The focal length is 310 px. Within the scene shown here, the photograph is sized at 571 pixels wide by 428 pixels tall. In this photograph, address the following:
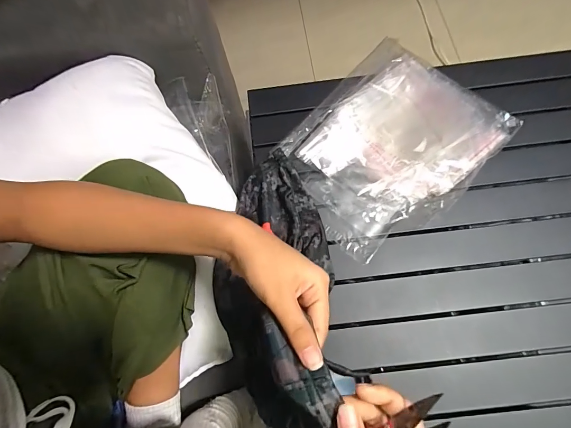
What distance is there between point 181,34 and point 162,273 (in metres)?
0.344

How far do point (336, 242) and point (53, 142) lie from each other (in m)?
0.411

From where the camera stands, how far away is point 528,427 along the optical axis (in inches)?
14.92

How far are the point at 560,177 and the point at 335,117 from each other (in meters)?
0.353

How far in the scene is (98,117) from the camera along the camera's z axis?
0.419 meters

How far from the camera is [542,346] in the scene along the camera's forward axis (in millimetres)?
408

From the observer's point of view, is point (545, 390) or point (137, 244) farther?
point (545, 390)

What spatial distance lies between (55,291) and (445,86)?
2.068 ft

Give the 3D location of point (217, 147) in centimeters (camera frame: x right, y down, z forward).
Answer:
(-12.6, -12.4, 58.4)

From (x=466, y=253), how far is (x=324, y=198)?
21.5 cm

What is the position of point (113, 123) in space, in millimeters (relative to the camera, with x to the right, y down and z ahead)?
(-227, -120, 416)

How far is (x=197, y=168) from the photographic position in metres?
0.454

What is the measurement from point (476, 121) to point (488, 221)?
161 mm

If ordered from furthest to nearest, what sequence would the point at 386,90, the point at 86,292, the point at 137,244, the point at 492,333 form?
the point at 386,90
the point at 492,333
the point at 86,292
the point at 137,244

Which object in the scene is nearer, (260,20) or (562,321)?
(562,321)

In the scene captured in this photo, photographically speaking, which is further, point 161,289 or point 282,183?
point 282,183

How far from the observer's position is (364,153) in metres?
0.485

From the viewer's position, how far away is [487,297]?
1.407ft

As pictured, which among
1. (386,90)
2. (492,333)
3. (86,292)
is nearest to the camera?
(86,292)

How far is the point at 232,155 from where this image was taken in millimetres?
610

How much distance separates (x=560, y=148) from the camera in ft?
1.609

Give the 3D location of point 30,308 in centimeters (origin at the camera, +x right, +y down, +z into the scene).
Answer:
(-29.7, 11.0, 36.8)

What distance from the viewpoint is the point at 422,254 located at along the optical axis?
453mm
